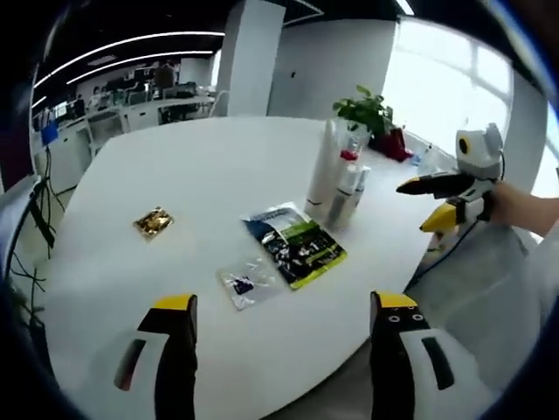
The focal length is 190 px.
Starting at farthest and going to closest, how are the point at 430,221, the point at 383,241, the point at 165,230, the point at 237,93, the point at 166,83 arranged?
the point at 166,83, the point at 237,93, the point at 383,241, the point at 165,230, the point at 430,221

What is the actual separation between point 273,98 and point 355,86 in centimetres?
184.9

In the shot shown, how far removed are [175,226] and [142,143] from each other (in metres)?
0.566

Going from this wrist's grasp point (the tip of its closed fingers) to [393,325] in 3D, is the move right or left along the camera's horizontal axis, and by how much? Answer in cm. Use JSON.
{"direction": "right", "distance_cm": 5.5}

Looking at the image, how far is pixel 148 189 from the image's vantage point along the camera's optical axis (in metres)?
0.341

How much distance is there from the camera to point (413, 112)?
1.674 metres

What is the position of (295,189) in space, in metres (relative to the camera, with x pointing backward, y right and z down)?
(-0.431, 0.028, -0.047)

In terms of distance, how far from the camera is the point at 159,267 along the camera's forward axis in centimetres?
21.1

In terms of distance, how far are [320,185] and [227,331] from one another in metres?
0.265

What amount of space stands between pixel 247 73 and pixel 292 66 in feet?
3.551

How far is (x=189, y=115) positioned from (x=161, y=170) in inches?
119.25

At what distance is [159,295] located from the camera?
0.179 m

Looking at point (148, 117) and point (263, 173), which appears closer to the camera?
point (263, 173)

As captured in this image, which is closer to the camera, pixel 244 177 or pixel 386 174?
pixel 244 177

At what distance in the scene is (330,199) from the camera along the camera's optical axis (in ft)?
1.051

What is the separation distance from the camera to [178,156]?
492 mm

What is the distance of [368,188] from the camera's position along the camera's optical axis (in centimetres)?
51.7

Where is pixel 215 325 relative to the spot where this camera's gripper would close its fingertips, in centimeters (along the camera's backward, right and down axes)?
(-4.7, -7.6, 8.3)

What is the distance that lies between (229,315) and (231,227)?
15.2 cm

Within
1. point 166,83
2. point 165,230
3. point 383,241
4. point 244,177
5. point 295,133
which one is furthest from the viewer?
point 166,83

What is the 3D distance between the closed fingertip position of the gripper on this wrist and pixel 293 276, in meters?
0.128

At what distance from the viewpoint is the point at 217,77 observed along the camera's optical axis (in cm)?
239.3

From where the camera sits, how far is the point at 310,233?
0.316m

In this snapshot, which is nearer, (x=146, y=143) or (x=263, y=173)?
(x=263, y=173)

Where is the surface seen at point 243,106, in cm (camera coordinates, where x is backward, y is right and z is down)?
(-258.2, -64.5, -165.1)

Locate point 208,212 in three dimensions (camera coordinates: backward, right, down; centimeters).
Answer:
(-32.0, -13.8, 0.4)

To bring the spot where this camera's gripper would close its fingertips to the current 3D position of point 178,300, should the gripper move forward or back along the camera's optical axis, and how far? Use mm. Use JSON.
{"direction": "back", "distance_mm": 40}
